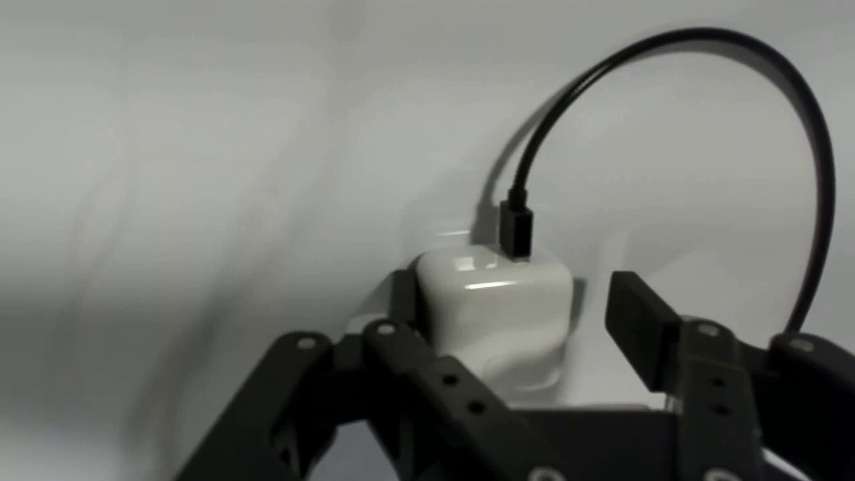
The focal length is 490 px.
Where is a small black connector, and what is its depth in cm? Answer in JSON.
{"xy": [515, 214], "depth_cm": 13.5}
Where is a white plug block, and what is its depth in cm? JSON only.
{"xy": [497, 299], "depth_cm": 13.3}
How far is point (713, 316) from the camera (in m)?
0.204
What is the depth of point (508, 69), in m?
0.148
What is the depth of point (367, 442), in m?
0.186
